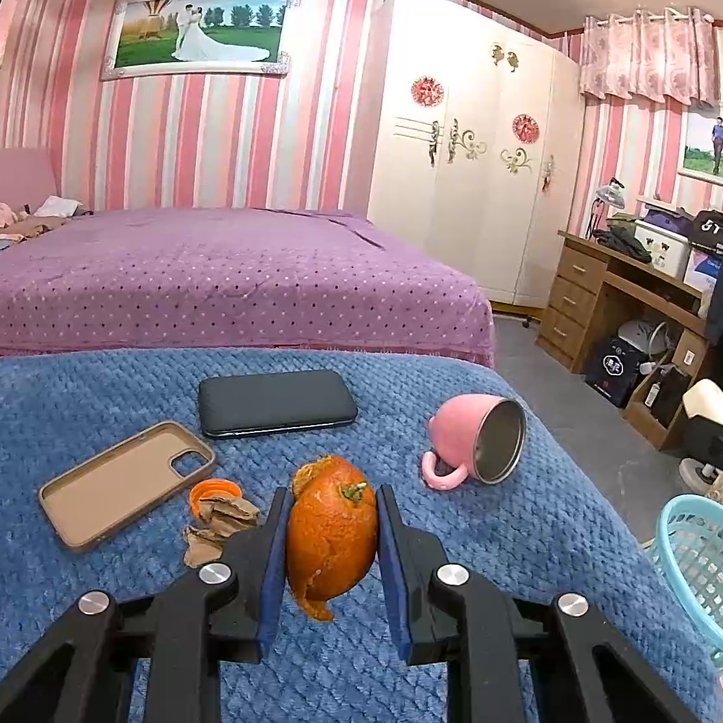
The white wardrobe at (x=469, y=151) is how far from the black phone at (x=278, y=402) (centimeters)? 245.5 cm.
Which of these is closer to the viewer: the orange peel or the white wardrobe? The orange peel.
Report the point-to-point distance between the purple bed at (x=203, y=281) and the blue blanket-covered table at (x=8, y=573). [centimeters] 85.1 cm.
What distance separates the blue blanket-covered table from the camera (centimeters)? 19.1 cm.
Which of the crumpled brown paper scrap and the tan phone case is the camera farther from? The tan phone case.
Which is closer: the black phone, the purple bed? The black phone.
